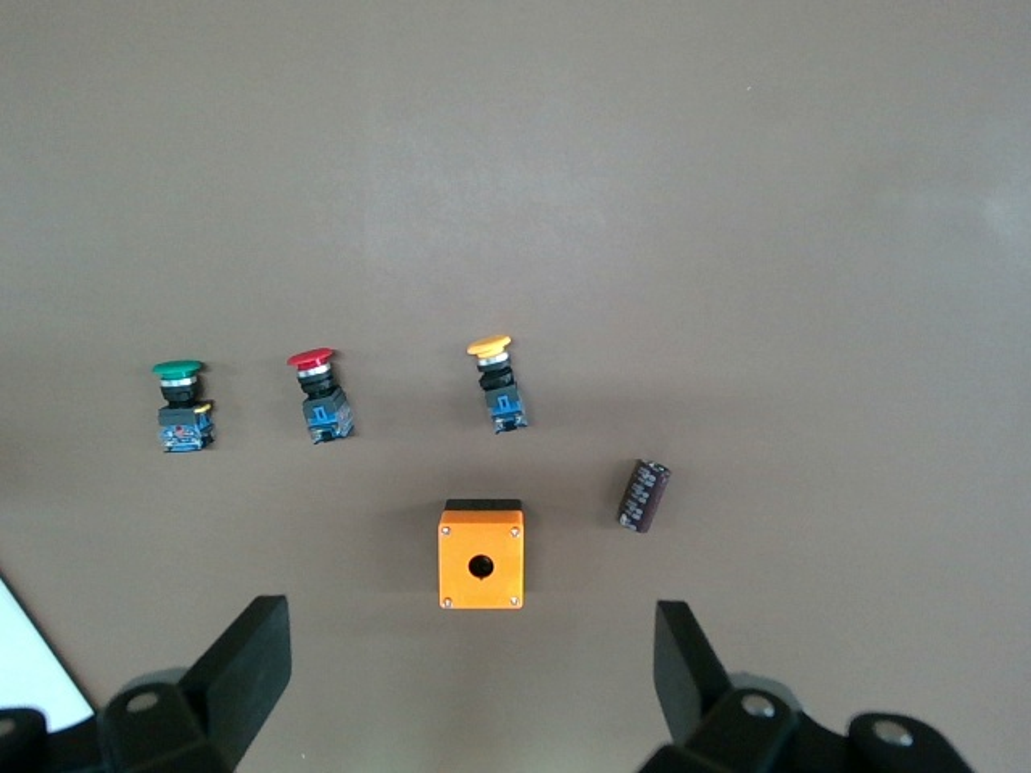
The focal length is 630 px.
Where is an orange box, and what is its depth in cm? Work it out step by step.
Location: (480, 535)
Opposite edges: (481, 500), (481, 607)
Size in the image = 607 − 500 = 107 px
Real size ≈ 9.5 cm
Distance from the camera = focal length × real size ÷ size in the image = 630 × 9.5 ÷ 107 = 55.9 cm
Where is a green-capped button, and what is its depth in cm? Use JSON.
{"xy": [181, 369], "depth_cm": 53.9}
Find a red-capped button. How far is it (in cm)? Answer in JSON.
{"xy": [306, 361], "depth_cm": 52.9}
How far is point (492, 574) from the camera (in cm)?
53.5
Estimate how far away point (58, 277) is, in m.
0.546
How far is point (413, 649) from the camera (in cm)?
61.3
